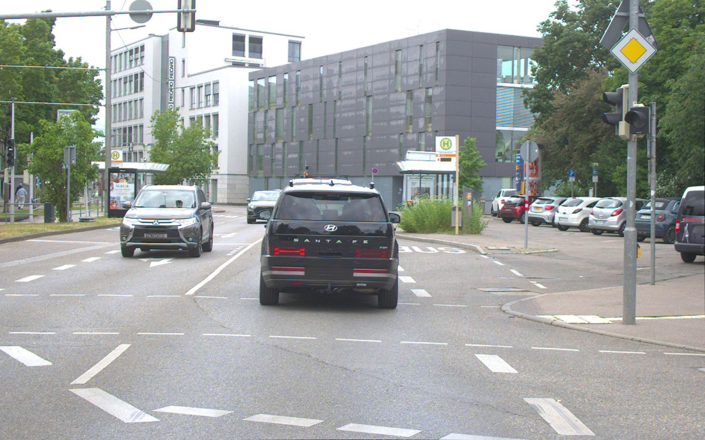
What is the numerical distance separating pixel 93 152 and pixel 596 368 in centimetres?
3769

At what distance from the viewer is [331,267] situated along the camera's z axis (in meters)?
15.9

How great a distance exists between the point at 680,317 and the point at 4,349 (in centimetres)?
907

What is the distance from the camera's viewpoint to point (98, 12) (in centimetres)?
3083

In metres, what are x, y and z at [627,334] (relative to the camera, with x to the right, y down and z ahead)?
(3.32, 1.42, 15.08)

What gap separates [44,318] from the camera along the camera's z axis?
15.3 m

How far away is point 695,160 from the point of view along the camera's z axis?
46754 mm

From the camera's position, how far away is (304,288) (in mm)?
15989

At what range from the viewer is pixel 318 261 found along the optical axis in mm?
15982

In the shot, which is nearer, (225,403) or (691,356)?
(225,403)

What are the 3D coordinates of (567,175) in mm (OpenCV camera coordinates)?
(13384, -2465, 77355)

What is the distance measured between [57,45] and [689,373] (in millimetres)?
63137

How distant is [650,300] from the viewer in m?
19.1

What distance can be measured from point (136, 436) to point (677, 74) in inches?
1682

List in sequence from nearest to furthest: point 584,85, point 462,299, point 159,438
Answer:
point 159,438 → point 462,299 → point 584,85

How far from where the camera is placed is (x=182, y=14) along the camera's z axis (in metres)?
31.2

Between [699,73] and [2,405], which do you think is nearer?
[2,405]

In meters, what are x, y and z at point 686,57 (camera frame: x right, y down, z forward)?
(12.89, -6.04, 48.28)

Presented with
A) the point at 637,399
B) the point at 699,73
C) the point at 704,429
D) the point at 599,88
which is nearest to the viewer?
the point at 704,429

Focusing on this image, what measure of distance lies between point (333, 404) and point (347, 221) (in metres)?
6.79

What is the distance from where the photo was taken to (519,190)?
76.4 meters

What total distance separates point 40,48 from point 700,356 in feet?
205

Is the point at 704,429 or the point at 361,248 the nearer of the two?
the point at 704,429
